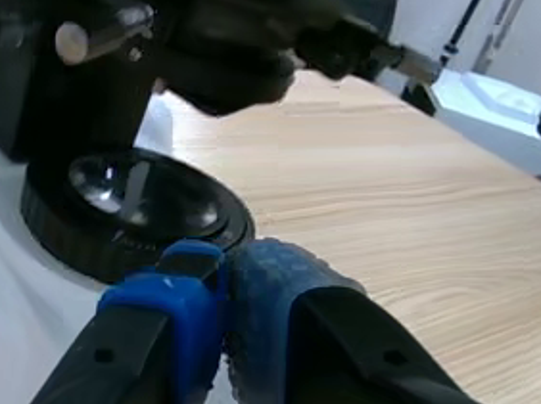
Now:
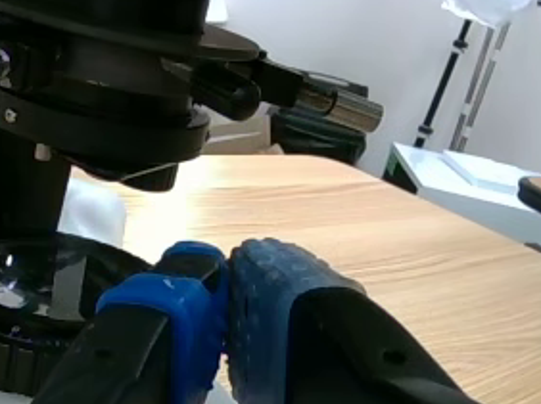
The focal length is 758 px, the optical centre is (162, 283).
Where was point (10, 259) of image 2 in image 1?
[110, 172]
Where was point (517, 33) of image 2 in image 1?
out of view
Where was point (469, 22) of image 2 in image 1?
out of view
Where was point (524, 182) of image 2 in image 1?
out of view
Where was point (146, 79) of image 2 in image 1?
[249, 31]
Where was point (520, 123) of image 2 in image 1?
out of view
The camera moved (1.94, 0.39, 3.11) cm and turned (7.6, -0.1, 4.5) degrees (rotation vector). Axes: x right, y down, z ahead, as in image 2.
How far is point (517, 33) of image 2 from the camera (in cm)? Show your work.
Match in image 1: out of view, so can't triangulate
Estimated depth ≈ 250.1 cm
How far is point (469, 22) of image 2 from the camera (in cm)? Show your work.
Match in image 1: out of view, so can't triangulate
Estimated depth ≈ 237.0 cm
